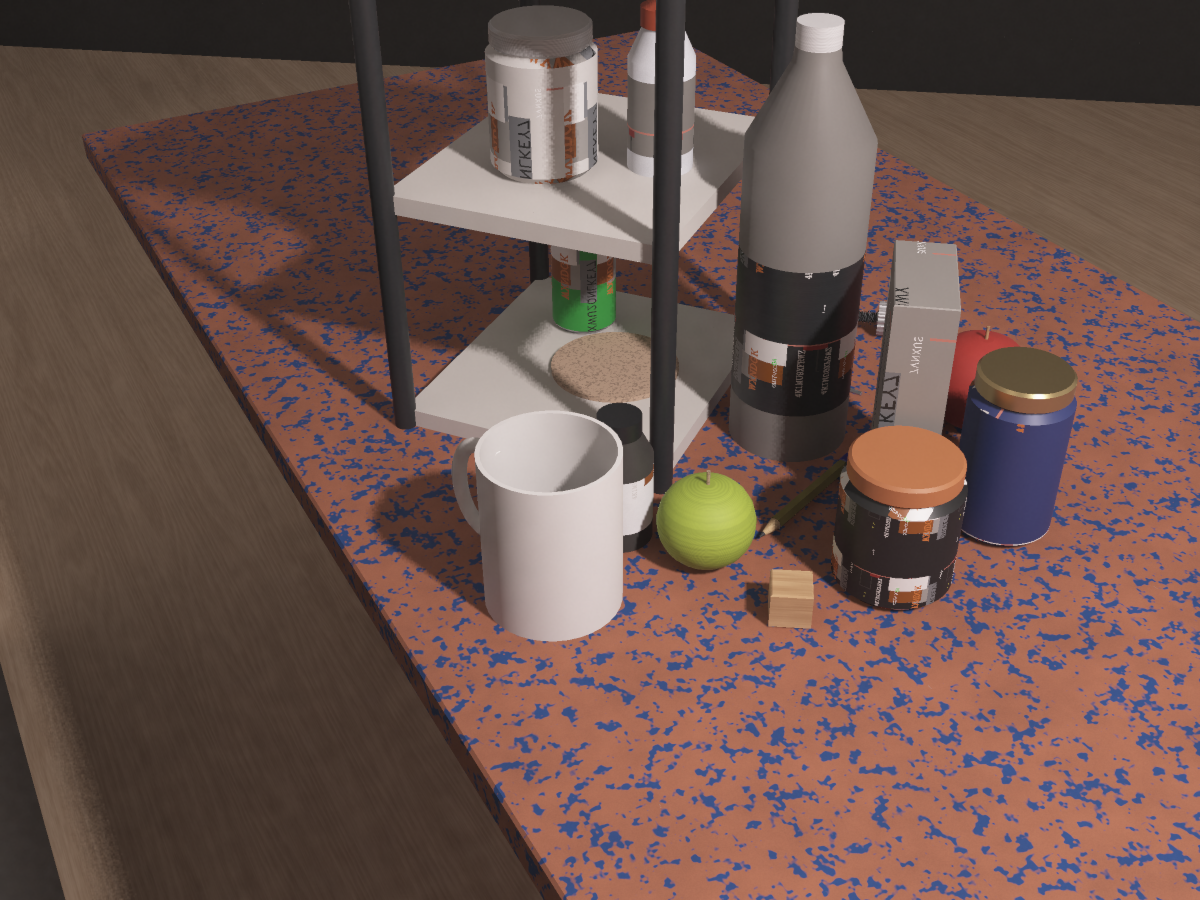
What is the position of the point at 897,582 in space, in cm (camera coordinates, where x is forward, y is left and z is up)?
(86.2, -18.5, -8.2)

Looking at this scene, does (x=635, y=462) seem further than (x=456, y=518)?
No

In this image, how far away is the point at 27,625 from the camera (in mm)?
1856

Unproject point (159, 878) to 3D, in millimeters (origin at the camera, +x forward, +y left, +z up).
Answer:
(1516, 482, -469)

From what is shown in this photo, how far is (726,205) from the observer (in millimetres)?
1382

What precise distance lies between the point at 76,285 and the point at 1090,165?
7.089 feet

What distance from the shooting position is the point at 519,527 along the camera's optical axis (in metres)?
0.81

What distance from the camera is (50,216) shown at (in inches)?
114.43

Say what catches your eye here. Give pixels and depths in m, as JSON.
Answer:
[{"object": "pencil", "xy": [805, 497], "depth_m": 0.966}, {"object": "coaster", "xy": [605, 367], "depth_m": 1.095}]

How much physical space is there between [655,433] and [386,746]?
2.812ft

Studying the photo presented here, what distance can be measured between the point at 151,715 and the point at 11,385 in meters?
0.89

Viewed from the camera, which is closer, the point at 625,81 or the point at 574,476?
the point at 574,476

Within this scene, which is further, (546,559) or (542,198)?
(542,198)

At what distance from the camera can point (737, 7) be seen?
11.222 feet

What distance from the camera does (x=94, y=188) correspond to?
118.97 inches

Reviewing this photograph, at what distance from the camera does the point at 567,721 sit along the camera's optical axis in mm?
805

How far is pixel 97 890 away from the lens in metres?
1.50

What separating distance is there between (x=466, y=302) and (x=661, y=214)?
1.282 ft
